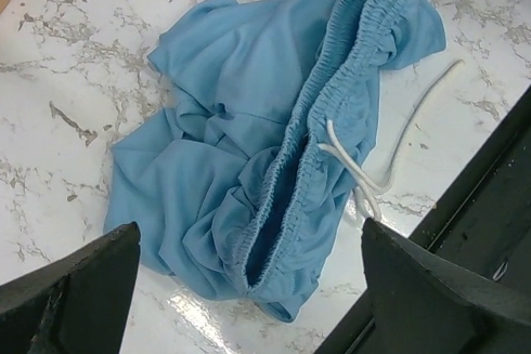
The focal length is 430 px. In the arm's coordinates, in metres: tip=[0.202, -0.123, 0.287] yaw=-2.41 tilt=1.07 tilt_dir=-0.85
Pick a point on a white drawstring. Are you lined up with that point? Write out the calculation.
White drawstring: at (364, 187)
Going straight down, the gripper lands at: (250, 247)
Offset right in the picture ≈ 0.105 m
Offset up in the picture ≈ 0.055 m
Picture right, in the arm's axes = (cos(yaw), sin(yaw)) = (cos(-2.41), sin(-2.41)) = (-0.744, -0.668)
Picture up, in the arm's axes = (-sin(yaw), cos(yaw)) = (0.668, -0.744)
Move = offset right * picture right + offset up * picture up = 0.105 * (-0.744, -0.668) + 0.055 * (0.668, -0.744) = (-0.041, -0.111) m
New position = tip + move = (0.202, -0.123) + (-0.041, -0.111) = (0.161, -0.234) m
Length of the move = sqrt((-0.041)^2 + (-0.111)^2) = 0.118 m
Lined up (within 0.02 m)? 0.118 >= 0.02, so no
